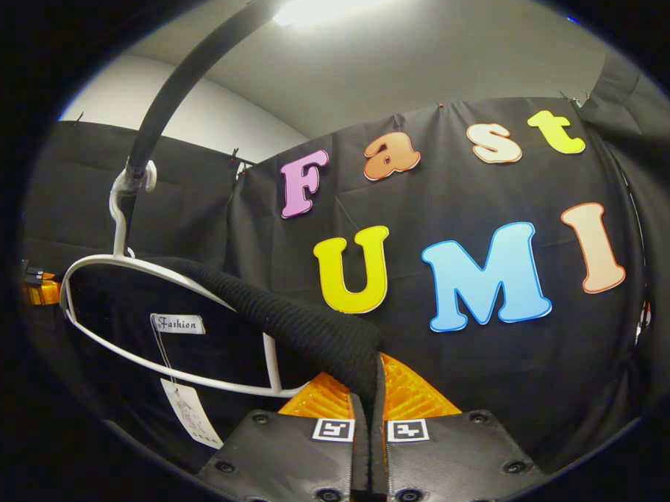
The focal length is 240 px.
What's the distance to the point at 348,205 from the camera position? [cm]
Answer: About 84.0 cm.
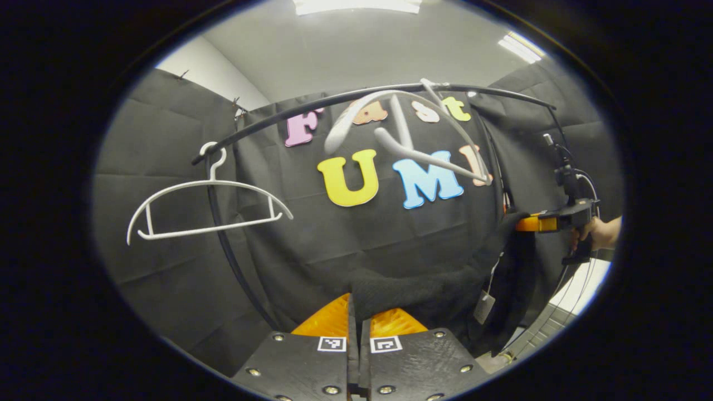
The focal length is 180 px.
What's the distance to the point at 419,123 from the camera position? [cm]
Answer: About 101.9 cm.
